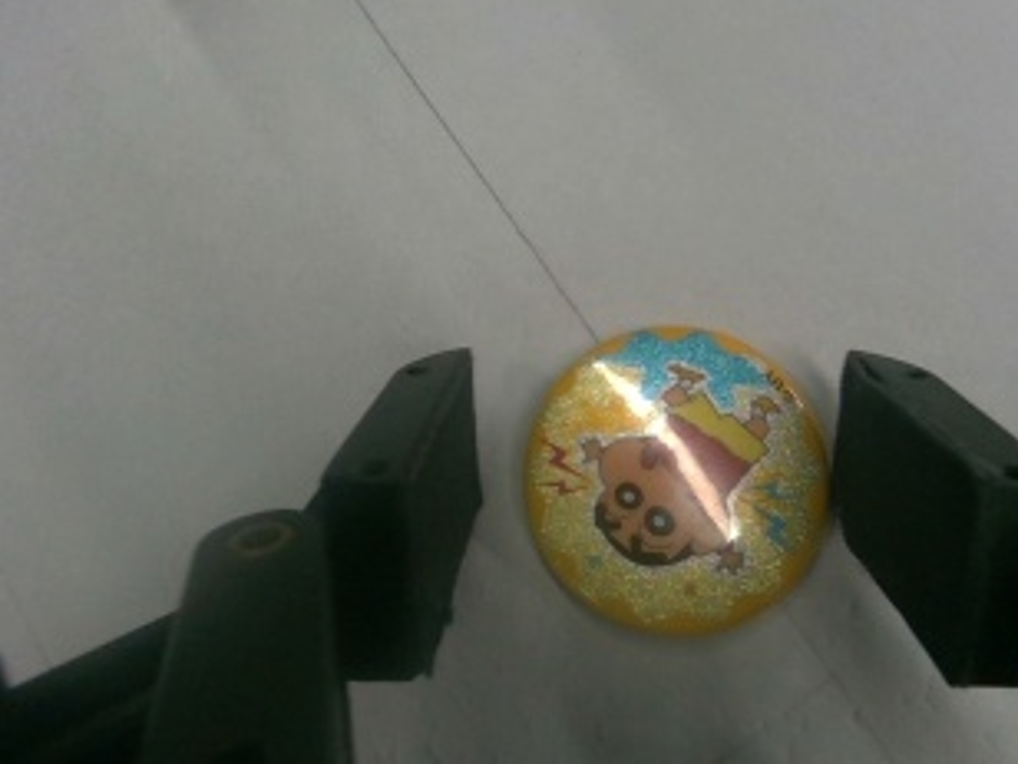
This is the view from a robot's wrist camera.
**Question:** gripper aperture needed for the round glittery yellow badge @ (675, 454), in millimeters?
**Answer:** approx. 42 mm

